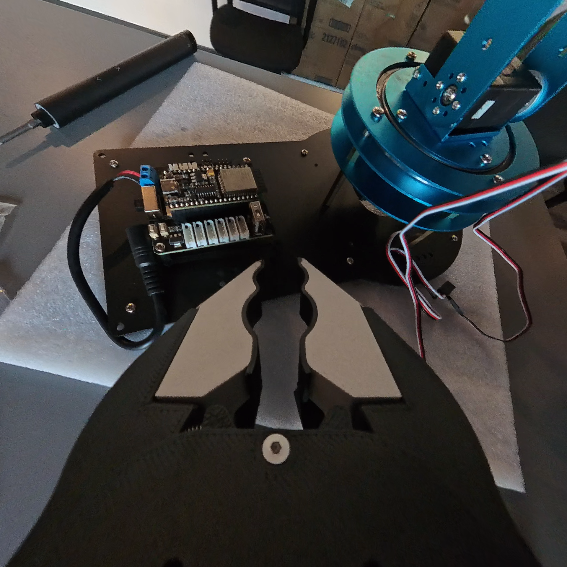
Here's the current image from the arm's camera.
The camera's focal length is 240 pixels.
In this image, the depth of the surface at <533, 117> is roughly 104 cm.
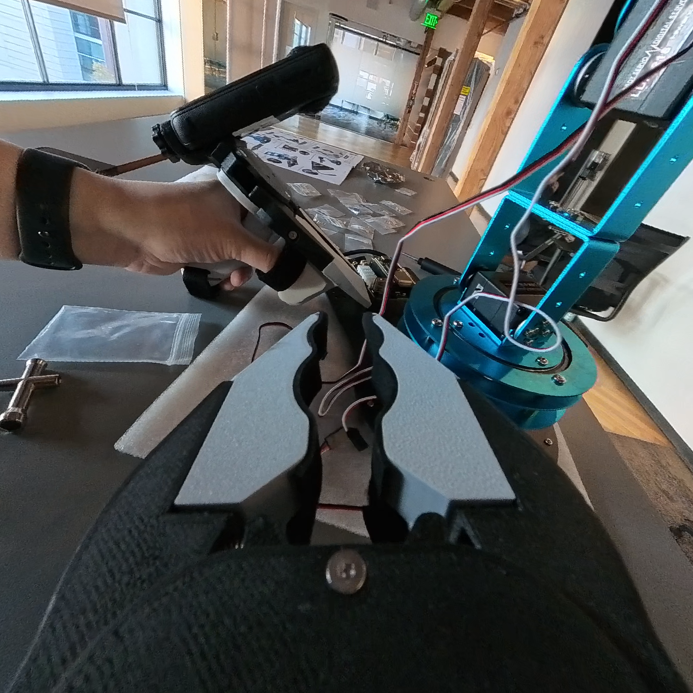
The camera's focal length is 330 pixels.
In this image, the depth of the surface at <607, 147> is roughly 428 cm.
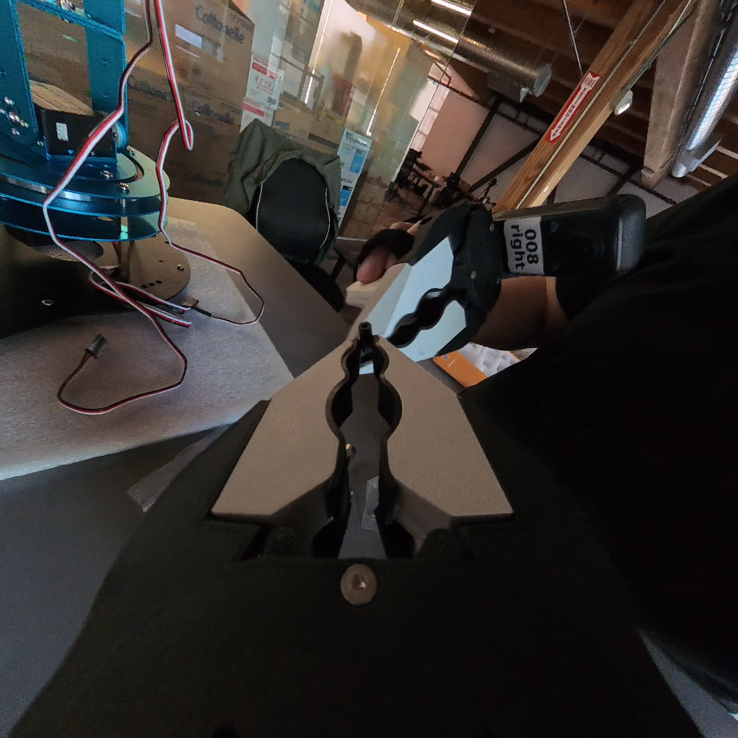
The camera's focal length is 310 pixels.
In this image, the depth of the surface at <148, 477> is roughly 16 cm.
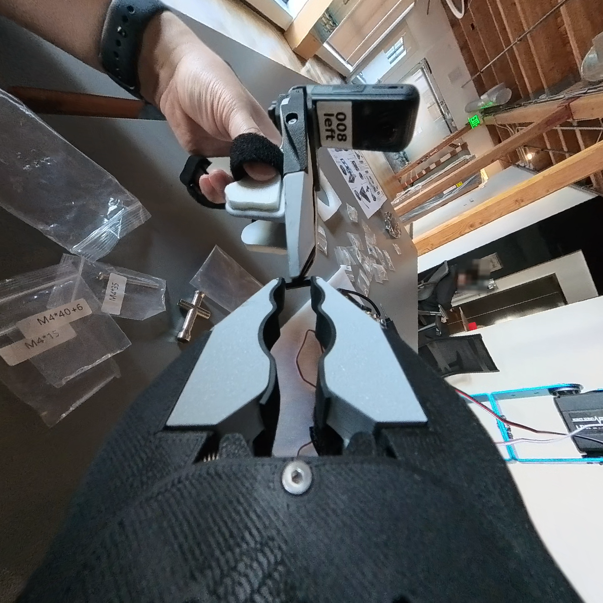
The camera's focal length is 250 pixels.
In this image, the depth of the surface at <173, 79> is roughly 19 cm.
